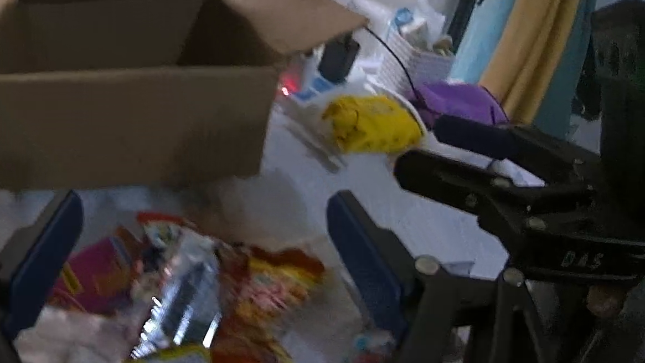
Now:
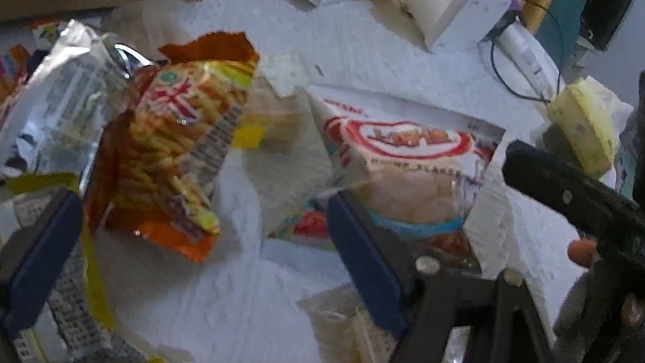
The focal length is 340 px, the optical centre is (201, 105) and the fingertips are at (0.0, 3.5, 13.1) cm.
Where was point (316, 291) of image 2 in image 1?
out of view
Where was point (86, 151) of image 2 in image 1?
[208, 328]
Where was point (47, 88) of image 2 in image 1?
[177, 288]
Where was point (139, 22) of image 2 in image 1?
[217, 207]
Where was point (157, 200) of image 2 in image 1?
[252, 352]
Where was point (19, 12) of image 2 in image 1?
[106, 185]
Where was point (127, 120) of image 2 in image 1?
[233, 305]
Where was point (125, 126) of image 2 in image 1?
[232, 309]
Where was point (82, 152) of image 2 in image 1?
[206, 329]
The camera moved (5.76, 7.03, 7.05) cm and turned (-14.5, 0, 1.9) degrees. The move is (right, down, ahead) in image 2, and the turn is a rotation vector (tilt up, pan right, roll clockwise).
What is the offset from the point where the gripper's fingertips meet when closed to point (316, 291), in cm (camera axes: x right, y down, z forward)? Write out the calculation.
Match in image 1: out of view, so can't triangulate
Depth ≈ 14.7 cm
Right of the camera ≈ 5.9 cm
Down from the camera ≈ 9.5 cm
Offset = (right, down, depth) - fingertips = (5.9, 9.5, 14.7) - (0.0, 3.5, 13.1) = (5.9, 6.0, 1.6) cm
If I closed now, would that point be between the fingertips? no
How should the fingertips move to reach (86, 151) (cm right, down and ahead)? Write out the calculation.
Match in image 1: (208, 328)
Lens distortion: too large to triangulate
Depth ≈ 13.7 cm
Right of the camera ≈ -4.9 cm
Down from the camera ≈ 2.0 cm
Offset = (right, down, depth) - fingertips = (-4.9, 2.0, 13.7) - (0.0, 3.5, 13.1) = (-4.9, -1.5, 0.6) cm
If I closed now, would that point be between the fingertips? maybe
